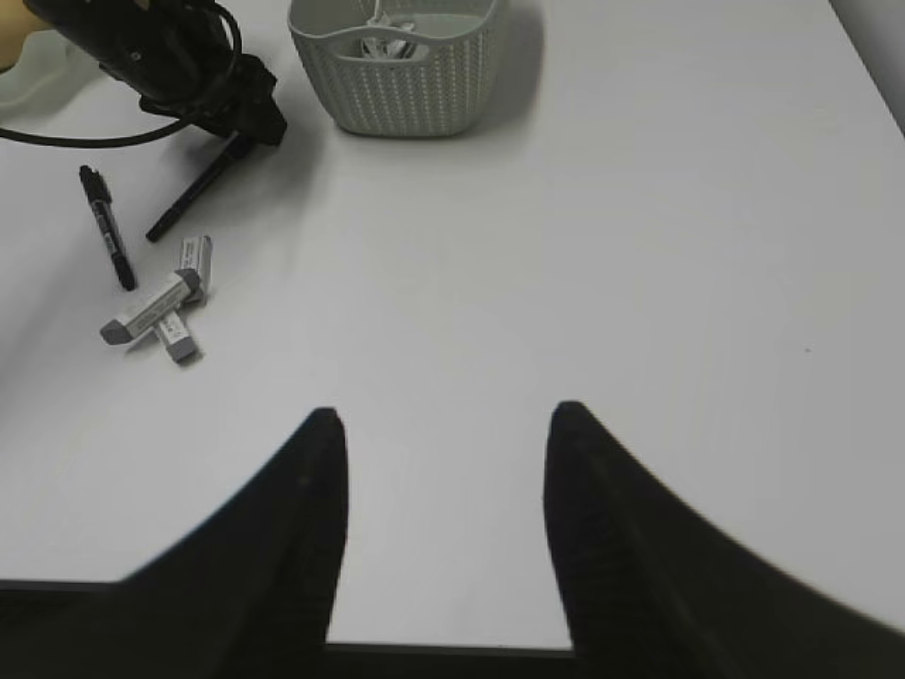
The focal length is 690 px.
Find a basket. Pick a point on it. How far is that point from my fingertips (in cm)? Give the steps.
Where the fingertips would meet: pixel (448, 458), depth ~ 12.1 cm
Basket: pixel (431, 92), depth ~ 49.0 cm
Forward = object depth - fingertip depth = 49.0 - 12.1 = 36.9 cm
Right of the fingertips ~ -1.5 cm
Down from the fingertips ~ -18.1 cm
Distance = sqrt(forward**2 + right**2 + down**2) = sqrt(36.9**2 + (-1.5)**2 + (-18.1)**2) = 41.1 cm
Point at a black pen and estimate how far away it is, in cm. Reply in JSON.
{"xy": [92, 183], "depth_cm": 52.1}
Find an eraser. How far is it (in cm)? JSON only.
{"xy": [184, 282], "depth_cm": 43.4}
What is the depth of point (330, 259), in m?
0.467
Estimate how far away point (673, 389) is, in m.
0.386
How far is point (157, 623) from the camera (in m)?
0.063
